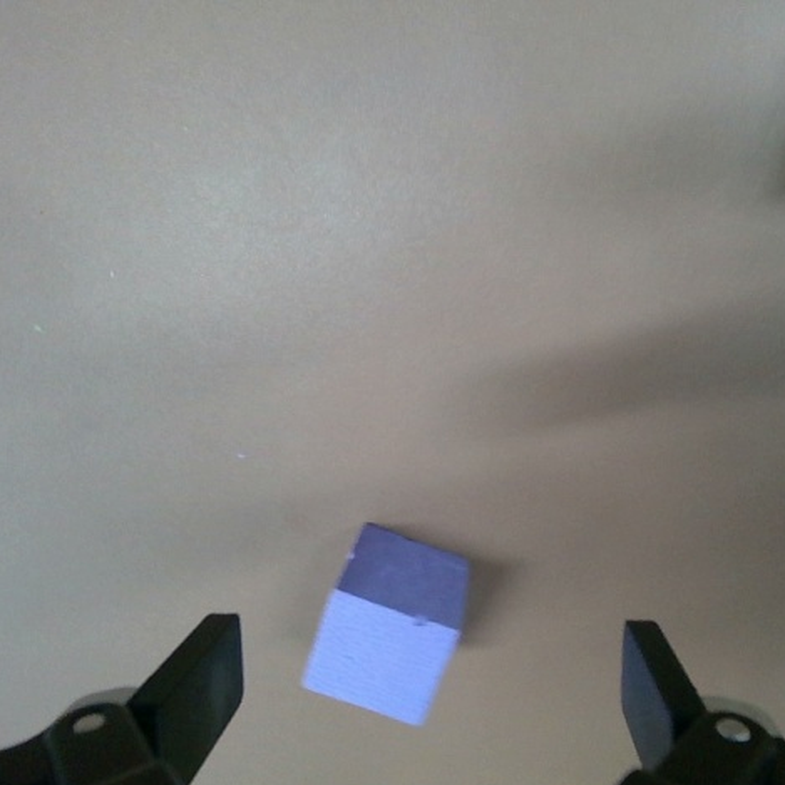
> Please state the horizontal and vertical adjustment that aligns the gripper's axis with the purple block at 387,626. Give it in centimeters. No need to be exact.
3 centimeters left; 4 centimeters down
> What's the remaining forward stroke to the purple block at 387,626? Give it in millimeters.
116 millimeters
